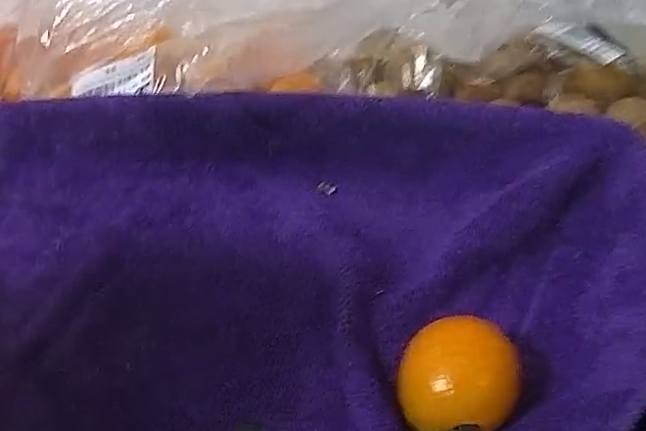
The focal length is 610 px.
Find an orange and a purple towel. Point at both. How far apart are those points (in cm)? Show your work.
Orange: pixel (456, 365), depth ≈ 15.1 cm
Purple towel: pixel (174, 272), depth ≈ 22.0 cm
Difference across the image ≈ 9.7 cm
Depth difference = 22.0 − 15.1 = 6.9 cm
Straight-line distance = √(difference across the image² + depth difference²) = √(9.7² + 6.9²) = 11.9 cm
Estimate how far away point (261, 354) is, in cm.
19.2
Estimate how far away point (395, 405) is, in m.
0.17
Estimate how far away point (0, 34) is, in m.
0.29
